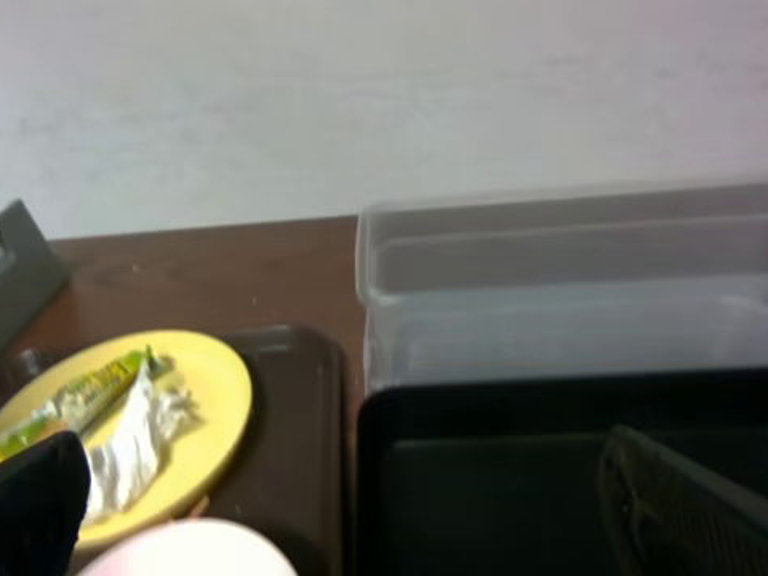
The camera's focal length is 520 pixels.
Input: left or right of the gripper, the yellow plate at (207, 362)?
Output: left
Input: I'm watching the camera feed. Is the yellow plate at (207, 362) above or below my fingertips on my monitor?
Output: above
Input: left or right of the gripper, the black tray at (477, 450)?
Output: right
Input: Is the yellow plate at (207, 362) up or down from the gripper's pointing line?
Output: down
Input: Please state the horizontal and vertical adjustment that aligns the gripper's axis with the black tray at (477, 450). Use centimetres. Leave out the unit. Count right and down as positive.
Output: 8.8, 15.3
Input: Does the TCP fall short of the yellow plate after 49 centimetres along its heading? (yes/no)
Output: no
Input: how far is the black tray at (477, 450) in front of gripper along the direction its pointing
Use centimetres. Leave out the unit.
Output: 17.6
